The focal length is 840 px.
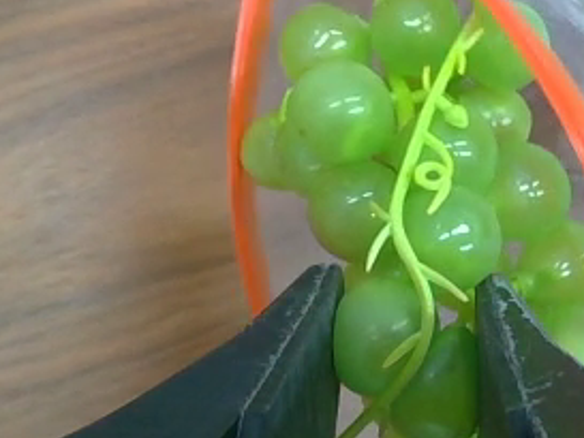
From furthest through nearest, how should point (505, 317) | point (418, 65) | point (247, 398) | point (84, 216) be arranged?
1. point (84, 216)
2. point (418, 65)
3. point (505, 317)
4. point (247, 398)

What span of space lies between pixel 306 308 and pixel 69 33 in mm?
177

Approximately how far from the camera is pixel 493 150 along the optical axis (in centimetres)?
14.8

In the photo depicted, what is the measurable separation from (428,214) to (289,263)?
0.448ft

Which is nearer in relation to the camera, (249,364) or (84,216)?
(249,364)

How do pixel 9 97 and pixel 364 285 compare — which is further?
pixel 9 97

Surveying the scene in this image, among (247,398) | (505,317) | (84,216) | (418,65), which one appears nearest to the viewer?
(247,398)

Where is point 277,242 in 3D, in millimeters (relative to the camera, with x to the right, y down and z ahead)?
(-4, 7, 272)

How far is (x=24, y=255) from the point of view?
25.8 centimetres

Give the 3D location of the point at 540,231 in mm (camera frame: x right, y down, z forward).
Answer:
(46, 3, 150)

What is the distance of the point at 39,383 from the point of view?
0.253m

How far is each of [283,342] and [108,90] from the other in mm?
180

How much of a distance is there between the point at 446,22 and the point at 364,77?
0.019m

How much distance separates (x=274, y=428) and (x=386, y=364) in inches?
1.68

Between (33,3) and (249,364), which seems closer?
(249,364)

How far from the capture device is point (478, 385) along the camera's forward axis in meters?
0.132

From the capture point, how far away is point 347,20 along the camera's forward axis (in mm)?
159

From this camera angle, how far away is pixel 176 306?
267 millimetres

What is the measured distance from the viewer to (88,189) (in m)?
0.266

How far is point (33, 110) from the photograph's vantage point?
26.5 cm

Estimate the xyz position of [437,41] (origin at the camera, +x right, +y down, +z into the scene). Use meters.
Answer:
(0.026, -0.032, 0.149)

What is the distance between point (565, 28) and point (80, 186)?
156 mm

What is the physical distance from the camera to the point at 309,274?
0.478 ft
